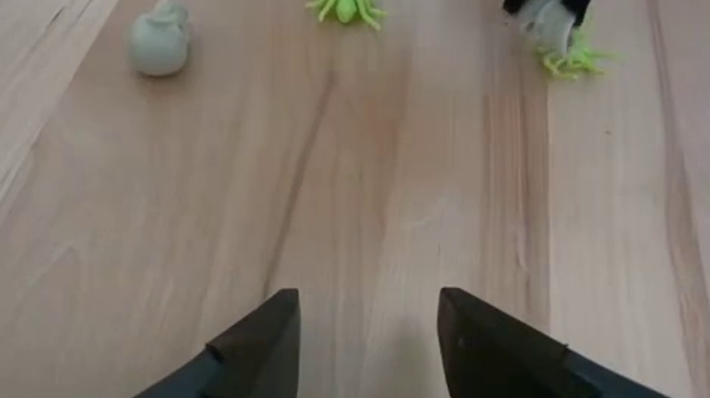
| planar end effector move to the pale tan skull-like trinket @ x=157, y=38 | Left by 2.2 inches / up by 2.2 inches. |
